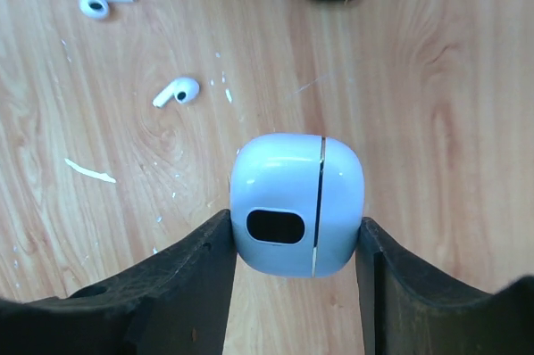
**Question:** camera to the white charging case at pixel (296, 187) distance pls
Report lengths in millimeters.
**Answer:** Around 115 millimeters

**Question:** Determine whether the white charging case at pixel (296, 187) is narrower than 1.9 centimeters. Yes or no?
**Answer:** No

